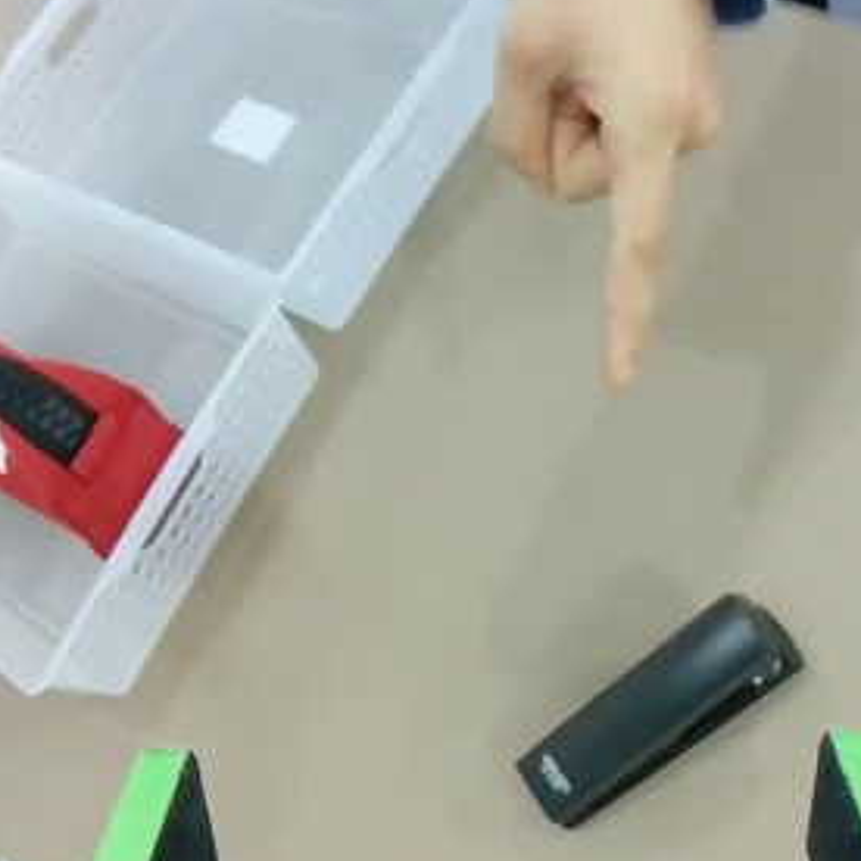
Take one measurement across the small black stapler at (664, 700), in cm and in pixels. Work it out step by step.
Real size ≈ 11.3 cm
Opposite edges: (534, 792), (775, 624)
Size in the image = √((775 − 534)² + (792 − 624)²) = 294 px
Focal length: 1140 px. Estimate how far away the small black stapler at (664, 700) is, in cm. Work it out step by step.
Depth = focal length × real size / size in the image = 1140 × 11.3 / 294 = 43.8 cm
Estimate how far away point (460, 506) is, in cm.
52.1
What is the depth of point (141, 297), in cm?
62.2
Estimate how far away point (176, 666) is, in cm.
53.2
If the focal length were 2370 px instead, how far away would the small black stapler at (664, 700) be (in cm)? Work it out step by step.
Depth = focal length × real size / size in the image = 2370 × 11.3 / 294 = 91.1 cm
